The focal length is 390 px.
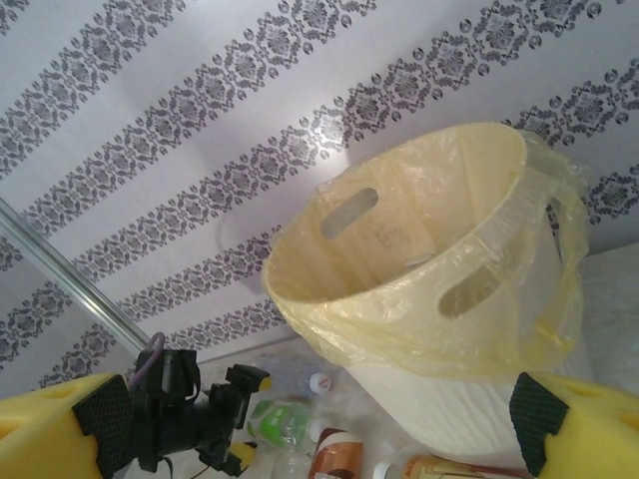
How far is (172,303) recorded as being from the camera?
0.872 metres

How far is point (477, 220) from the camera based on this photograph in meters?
0.459

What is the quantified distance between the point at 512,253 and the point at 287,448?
467 mm

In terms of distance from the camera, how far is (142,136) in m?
0.643

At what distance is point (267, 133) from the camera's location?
1.946 ft

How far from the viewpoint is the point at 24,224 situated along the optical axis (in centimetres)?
81.9

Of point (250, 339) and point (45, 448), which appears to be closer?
point (45, 448)

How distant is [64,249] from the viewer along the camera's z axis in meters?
0.846

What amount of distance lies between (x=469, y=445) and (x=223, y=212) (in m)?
0.517

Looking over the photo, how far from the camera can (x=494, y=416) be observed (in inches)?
13.00

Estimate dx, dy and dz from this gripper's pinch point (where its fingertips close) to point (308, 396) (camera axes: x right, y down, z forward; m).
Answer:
(-0.020, 0.222, 0.567)

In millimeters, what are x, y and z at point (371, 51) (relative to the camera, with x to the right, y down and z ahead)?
(66, -245, 497)

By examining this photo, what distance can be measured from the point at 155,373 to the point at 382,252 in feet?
1.056

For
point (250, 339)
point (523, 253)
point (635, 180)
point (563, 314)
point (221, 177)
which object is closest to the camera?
point (523, 253)

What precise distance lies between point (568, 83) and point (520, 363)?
37.0 centimetres

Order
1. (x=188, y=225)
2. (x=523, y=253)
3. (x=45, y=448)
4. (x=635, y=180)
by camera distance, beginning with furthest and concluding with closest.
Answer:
(x=188, y=225) → (x=635, y=180) → (x=523, y=253) → (x=45, y=448)

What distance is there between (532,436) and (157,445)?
469mm

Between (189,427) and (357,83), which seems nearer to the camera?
(189,427)

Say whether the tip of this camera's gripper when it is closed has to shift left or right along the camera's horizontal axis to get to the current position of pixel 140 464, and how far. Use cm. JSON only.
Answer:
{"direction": "left", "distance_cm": 20.4}

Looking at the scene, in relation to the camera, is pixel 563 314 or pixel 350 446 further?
pixel 350 446

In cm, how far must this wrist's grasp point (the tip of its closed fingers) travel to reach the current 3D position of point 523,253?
20.7

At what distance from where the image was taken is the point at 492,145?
1.235 feet

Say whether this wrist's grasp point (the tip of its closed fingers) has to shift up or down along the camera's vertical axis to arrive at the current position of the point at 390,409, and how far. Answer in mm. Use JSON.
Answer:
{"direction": "down", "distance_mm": 126}

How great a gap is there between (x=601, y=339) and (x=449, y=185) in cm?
25.8

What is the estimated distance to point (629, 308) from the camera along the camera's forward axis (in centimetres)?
46.9

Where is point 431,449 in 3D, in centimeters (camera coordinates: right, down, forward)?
(11.8, 21.8, 41.2)

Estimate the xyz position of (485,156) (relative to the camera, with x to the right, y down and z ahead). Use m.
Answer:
(0.168, -0.089, 0.395)
